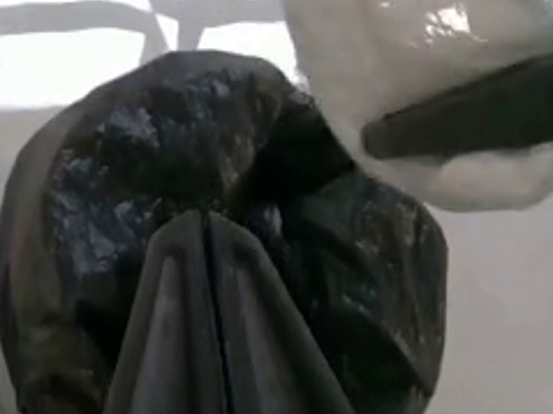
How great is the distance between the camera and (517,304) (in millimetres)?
827

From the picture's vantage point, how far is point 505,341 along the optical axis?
0.807 m

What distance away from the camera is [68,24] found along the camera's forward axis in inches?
28.31

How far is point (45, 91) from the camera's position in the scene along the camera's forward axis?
2.241 feet

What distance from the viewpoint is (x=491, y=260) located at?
835mm

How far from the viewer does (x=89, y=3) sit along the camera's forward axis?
2.422ft

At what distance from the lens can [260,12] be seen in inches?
32.75
